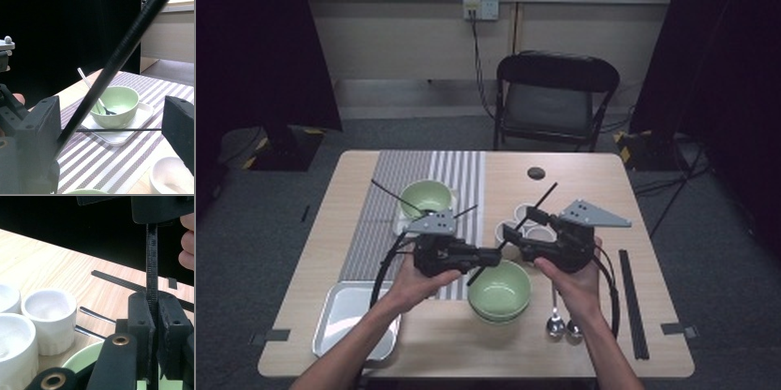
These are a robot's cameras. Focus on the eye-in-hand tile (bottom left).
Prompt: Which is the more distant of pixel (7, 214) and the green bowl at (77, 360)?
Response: pixel (7, 214)

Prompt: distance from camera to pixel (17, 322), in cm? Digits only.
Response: 24.0

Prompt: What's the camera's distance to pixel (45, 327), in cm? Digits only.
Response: 24.1

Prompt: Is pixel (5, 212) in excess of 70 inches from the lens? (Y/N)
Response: N

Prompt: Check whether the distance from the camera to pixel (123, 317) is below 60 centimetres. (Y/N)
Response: Y

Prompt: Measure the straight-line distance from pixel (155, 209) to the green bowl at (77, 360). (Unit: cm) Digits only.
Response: 15.0

